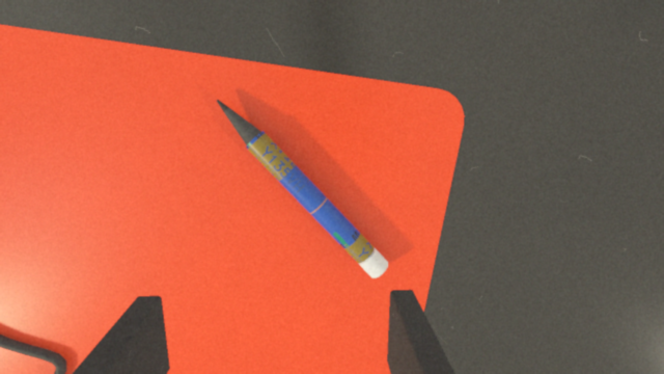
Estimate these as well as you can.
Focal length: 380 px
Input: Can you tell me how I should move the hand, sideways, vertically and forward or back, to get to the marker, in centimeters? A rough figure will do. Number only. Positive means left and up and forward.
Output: [-1, 1, 11]
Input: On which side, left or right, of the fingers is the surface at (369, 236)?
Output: right
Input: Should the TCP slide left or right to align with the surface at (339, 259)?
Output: right
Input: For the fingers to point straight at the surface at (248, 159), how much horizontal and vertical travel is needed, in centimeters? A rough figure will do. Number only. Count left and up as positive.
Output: [3, 3]
